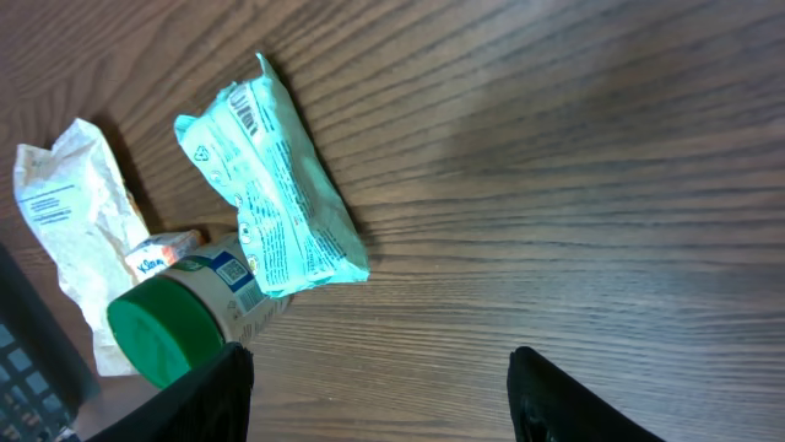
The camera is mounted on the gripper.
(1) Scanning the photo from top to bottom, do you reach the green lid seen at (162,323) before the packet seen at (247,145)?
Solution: no
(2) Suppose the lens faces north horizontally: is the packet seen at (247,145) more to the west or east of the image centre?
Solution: west
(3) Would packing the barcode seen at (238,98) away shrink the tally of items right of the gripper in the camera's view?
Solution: no
